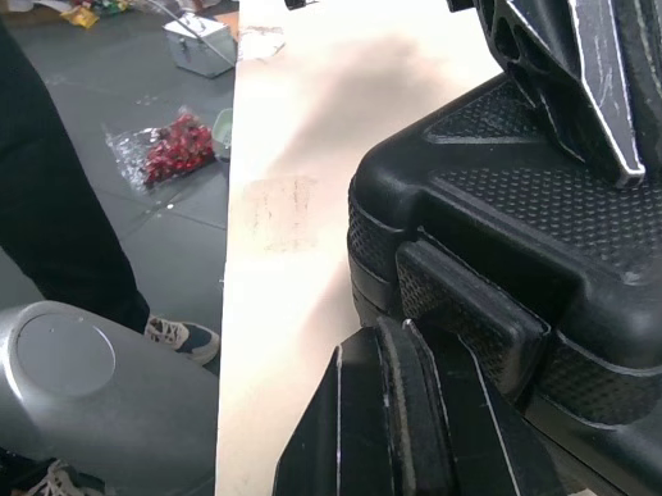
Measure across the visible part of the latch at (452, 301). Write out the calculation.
Physical size ≈ 3.3 cm
Opposite edges: (395, 256), (534, 367)
Size in pixels = √((534 - 395)² + (367 - 256)²) = 178 px
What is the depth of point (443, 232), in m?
0.09
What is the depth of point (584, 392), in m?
0.07
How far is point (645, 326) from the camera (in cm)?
6.7
